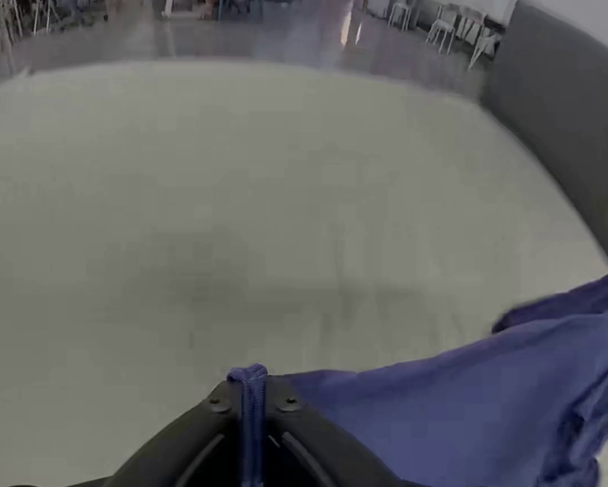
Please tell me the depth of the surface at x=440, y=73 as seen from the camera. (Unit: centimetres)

About 349.7 centimetres

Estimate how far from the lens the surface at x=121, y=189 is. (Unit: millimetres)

About 479 millimetres

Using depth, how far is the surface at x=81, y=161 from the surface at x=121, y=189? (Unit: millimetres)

About 138 millimetres

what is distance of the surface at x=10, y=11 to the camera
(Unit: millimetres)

About 2167 millimetres

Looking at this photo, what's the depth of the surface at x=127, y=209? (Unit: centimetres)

About 45.5 centimetres

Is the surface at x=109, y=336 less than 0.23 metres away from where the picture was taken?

No

